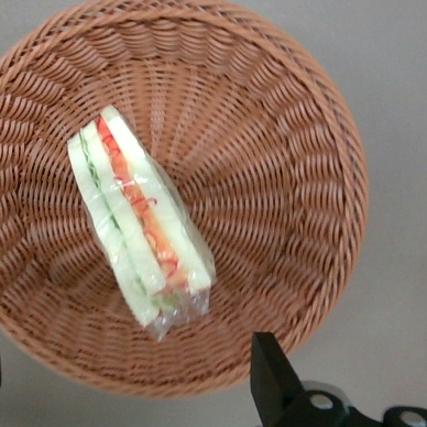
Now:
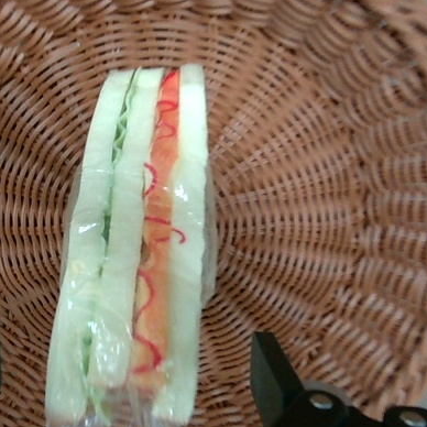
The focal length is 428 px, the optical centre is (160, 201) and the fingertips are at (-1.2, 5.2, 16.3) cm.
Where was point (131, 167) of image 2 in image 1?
[108, 184]
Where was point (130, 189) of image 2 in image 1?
[115, 195]
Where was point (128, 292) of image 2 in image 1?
[144, 244]
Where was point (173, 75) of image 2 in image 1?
[100, 120]
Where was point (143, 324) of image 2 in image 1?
[160, 253]
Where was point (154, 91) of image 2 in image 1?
[96, 136]
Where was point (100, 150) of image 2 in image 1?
[88, 187]
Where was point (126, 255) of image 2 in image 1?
[132, 228]
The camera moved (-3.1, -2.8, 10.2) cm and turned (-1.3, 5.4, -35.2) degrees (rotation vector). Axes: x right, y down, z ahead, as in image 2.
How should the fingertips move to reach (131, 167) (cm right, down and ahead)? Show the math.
Same point in image 1: (108, 184)
Lens distortion: small
With the camera's turn undone = (108, 184) rotated by (1.3, -5.4, 35.2) degrees = (92, 135)
Shift in x = 92 - 131 = -39 px
Pixels from centre = 92 - 160 = -68 px
Depth = (focal length · move right - pixels from centre · move ahead) / shift = (428 · (-3.1) - (-68) · 10.2) / (-39) = (-1326.8 - (-693.6)) / (-39) = -633.2 / (-39) = 16.2 cm
Right of the camera = (x - centre x) · depth / focal length = (131 - 160) · 16.2 / 428 = -1.1 cm
Down from the camera = (y - centre y) · depth / focal length = (167 - 201) · 16.2 / 428 = -1.3 cm
From the fingertips = (right, down, depth) - fingertips = (-1.1, -1.3, 16.2) - (-1.2, 5.2, 16.3) = (0.1, -6.5, -0.1) cm
Would closing now pinch that exact spot? no
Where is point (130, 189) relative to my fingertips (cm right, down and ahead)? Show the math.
Same point in image 1: (115, 195)
Lens distortion: small
With the camera's turn undone = (115, 195) rotated by (1.3, -5.4, 35.2) degrees = (91, 148)
Shift in y = 148 - 189 = -41 px
Pixels from centre = 148 - 201 = -53 px
Depth = (focal length · move down - pixels from centre · move ahead) / shift = (428 · (-2.8) - (-53) · 10.2) / (-41) = (-1198.4 - (-540.6)) / (-41) = -657.8 / (-41) = 16.0 cm
Right of the camera = (x - centre x) · depth / focal length = (130 - 160) · 16.0 / 428 = -1.1 cm
Down from the camera = (y - centre y) · depth / focal length = (189 - 201) · 16.0 / 428 = -0.4 cm
From the fingertips = (right, down, depth) - fingertips = (-1.1, -0.4, 16.0) - (-1.2, 5.2, 16.3) = (0.1, -5.6, -0.3) cm
Would closing now pinch that exact spot? no
